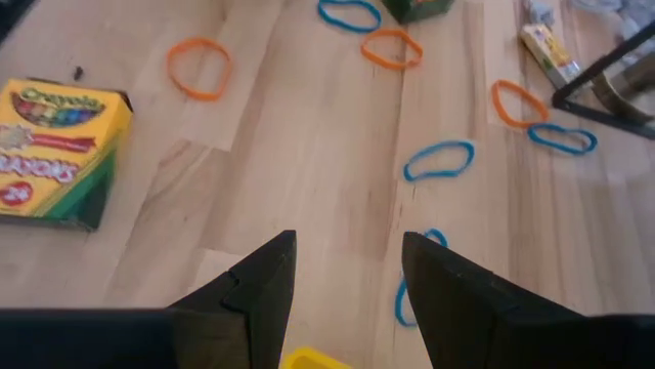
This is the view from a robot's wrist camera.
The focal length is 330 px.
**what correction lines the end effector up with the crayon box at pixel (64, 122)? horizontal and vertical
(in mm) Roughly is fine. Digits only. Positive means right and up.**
[-188, 18]

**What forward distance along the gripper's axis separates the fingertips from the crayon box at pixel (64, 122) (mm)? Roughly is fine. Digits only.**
128

